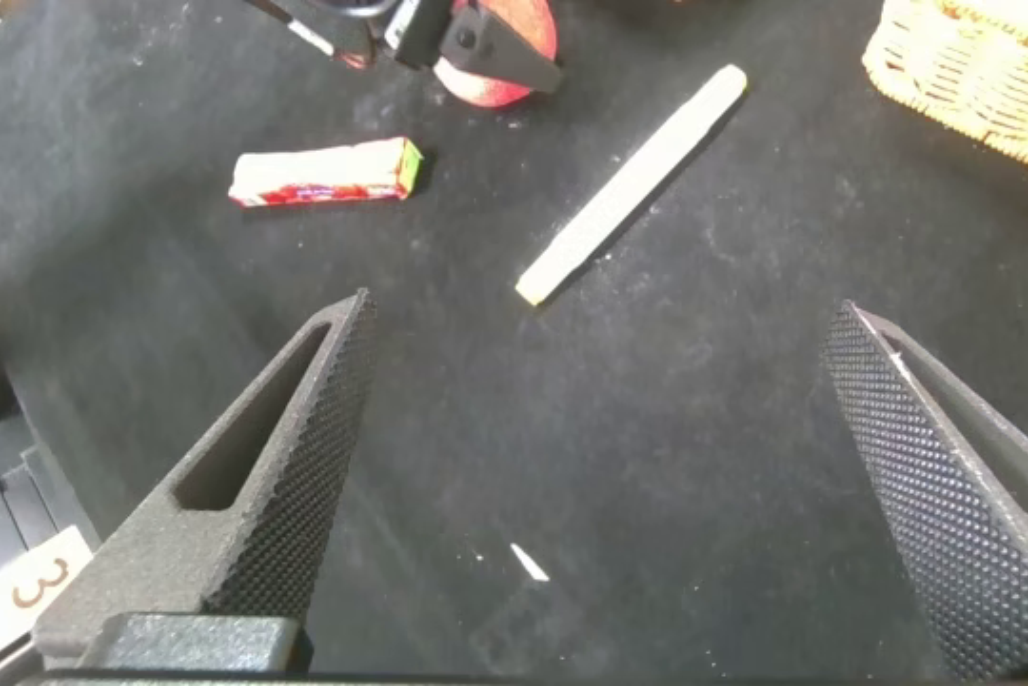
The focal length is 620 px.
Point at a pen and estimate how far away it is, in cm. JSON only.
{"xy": [631, 185], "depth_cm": 31.1}
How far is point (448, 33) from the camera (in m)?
0.268
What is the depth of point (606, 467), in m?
0.282
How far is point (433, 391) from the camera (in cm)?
32.1
